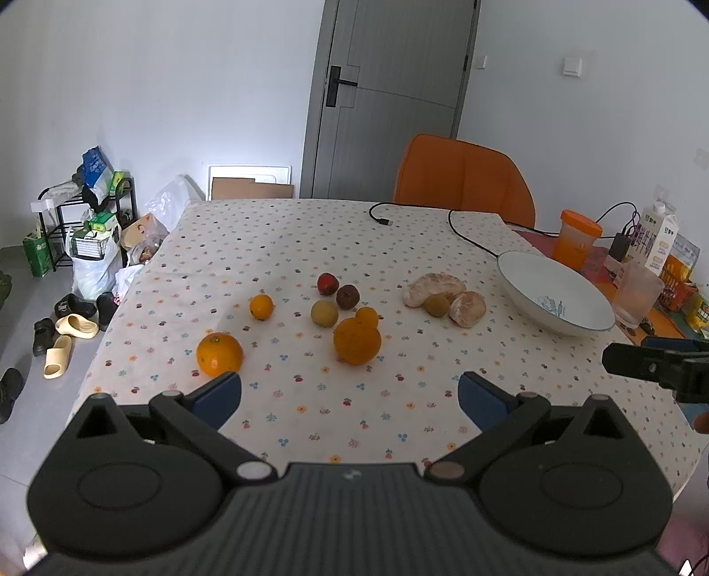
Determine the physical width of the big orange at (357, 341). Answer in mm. About 42 millimeters
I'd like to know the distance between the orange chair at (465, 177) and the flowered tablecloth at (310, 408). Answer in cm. About 87.8 centimeters
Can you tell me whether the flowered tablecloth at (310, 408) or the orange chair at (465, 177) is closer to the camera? The flowered tablecloth
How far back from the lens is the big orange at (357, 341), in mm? About 280 millimeters
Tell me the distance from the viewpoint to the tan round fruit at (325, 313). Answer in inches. About 12.7 inches
